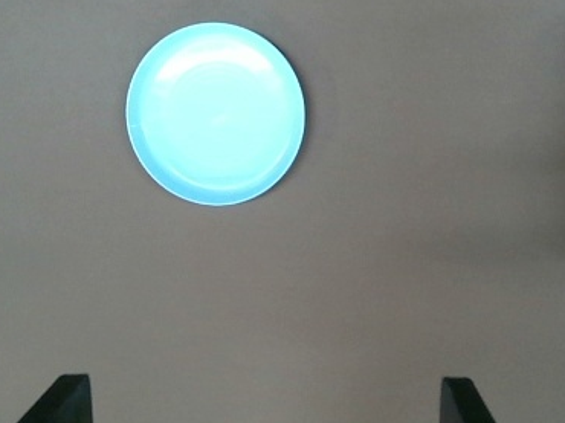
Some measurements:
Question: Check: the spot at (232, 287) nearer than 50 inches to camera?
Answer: yes

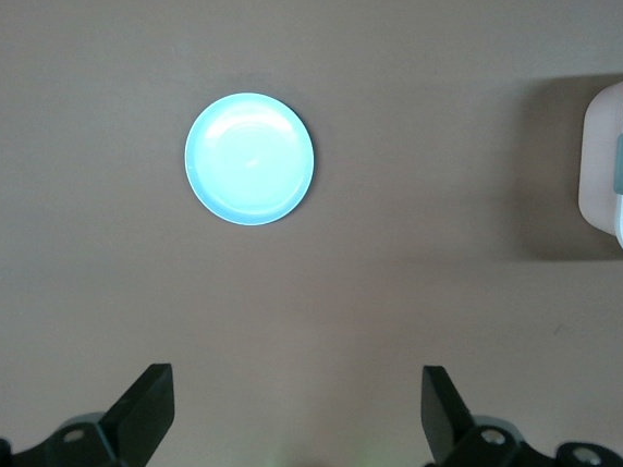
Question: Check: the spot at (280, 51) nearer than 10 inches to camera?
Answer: no

